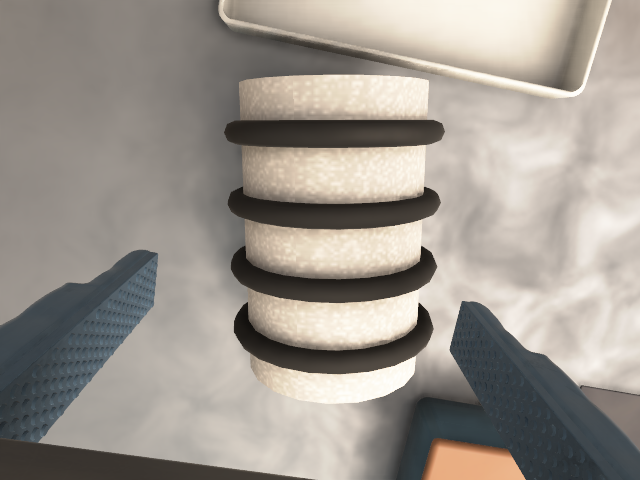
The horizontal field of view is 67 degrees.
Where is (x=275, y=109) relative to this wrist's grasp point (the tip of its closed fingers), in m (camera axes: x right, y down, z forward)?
(-0.015, -0.087, 0.015)

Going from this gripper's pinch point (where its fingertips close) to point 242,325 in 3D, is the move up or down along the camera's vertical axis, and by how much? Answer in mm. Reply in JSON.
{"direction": "down", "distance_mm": 21}

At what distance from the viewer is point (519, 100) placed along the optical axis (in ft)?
1.043

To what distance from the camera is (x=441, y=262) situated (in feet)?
1.126

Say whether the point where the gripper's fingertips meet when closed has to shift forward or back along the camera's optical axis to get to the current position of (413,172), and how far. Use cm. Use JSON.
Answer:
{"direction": "forward", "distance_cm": 3.1}

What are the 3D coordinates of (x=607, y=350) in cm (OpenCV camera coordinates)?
(21.6, 8.3, 36.3)

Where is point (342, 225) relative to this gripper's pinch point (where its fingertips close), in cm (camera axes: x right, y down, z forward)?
(1.5, -3.3, 1.1)

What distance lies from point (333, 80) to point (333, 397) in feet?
0.506

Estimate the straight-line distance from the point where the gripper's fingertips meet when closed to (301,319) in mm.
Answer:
36

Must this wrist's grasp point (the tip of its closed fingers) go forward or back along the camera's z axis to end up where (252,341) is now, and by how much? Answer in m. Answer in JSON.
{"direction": "forward", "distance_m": 0.046}

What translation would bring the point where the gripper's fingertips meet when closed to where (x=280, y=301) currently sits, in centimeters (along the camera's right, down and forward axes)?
(-1.5, 0.4, 3.7)

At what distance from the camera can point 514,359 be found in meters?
0.157

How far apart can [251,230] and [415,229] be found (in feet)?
0.279

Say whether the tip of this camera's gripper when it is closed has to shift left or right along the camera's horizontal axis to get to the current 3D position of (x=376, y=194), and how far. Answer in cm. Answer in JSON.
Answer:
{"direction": "right", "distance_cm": 3.1}

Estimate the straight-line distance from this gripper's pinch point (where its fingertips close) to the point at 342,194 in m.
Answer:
0.053

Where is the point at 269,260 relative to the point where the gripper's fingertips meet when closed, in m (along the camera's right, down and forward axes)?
(-0.020, -0.017, 0.036)

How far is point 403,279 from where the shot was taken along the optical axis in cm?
23.5

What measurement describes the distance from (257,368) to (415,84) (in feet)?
0.558

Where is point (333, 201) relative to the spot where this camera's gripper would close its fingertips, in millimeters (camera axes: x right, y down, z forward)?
(11, -45, 16)

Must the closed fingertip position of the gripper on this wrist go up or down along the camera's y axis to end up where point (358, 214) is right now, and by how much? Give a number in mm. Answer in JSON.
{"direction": "up", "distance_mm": 38}
